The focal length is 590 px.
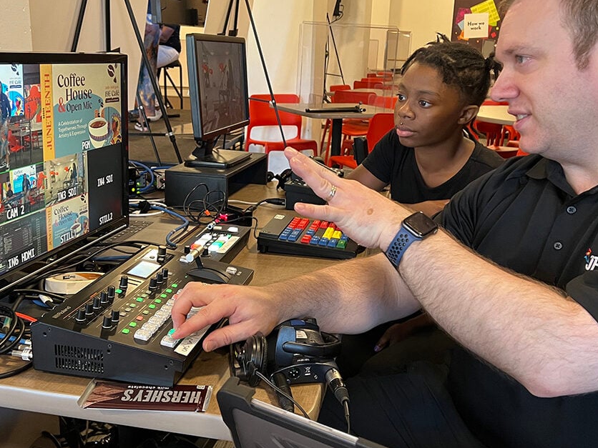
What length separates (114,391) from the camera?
820mm

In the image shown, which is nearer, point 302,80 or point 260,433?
point 260,433

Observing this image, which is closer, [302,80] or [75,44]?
[75,44]

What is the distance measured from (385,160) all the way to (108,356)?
1.60 meters

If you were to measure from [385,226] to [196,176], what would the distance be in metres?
0.90

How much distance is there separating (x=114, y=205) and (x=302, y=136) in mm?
4610

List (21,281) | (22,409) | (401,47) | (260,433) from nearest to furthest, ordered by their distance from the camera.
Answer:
(260,433), (22,409), (21,281), (401,47)

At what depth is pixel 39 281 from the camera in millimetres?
1099

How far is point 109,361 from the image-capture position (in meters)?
0.83

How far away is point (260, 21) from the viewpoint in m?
5.47

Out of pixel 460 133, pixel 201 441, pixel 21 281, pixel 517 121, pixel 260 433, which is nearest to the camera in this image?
pixel 260 433

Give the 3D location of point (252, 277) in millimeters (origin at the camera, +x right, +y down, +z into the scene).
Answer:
(-99, 115, 1252)

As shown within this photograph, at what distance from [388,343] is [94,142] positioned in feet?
3.26

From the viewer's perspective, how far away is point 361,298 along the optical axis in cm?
123

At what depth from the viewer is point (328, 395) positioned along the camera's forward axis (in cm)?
122

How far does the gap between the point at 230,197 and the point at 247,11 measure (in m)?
2.55

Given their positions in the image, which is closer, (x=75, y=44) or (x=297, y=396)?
(x=297, y=396)

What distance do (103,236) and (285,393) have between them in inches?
23.5

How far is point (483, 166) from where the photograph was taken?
1998mm

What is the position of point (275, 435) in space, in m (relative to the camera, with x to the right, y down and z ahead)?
(-0.02, 0.22, 0.61)

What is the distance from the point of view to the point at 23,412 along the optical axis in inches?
57.6

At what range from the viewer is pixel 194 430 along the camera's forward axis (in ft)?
2.61

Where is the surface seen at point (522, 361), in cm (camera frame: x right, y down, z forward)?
(32, 20, 86)
